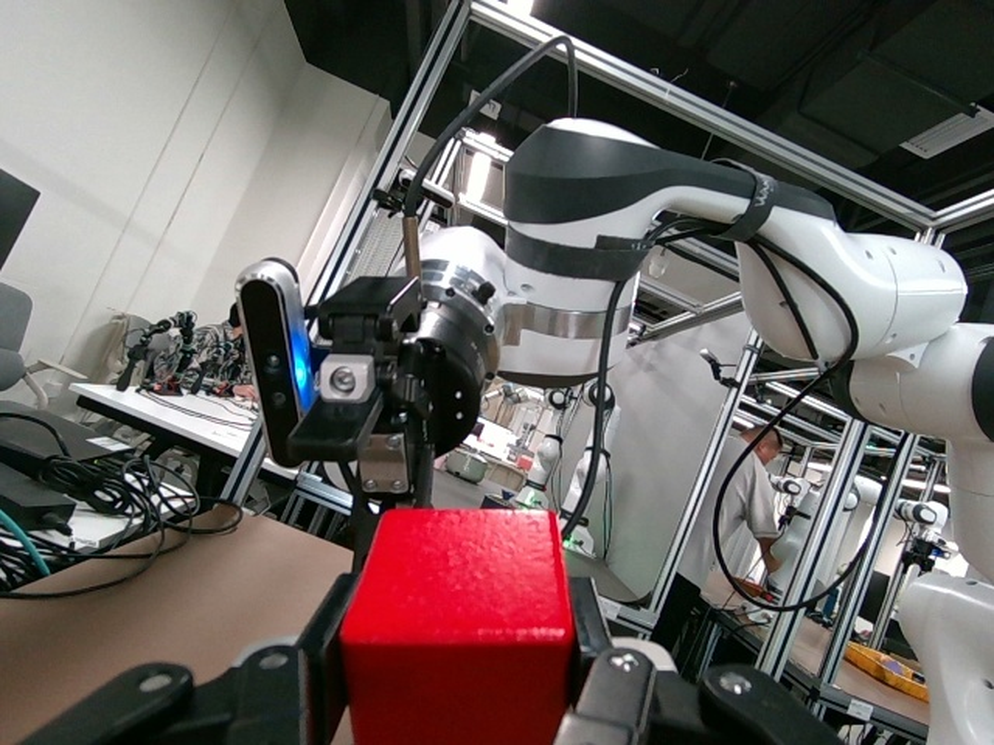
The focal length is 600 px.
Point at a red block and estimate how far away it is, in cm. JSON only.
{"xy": [457, 629], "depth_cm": 12.4}
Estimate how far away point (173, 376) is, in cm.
226.0
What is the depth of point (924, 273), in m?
0.489
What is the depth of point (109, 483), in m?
0.933
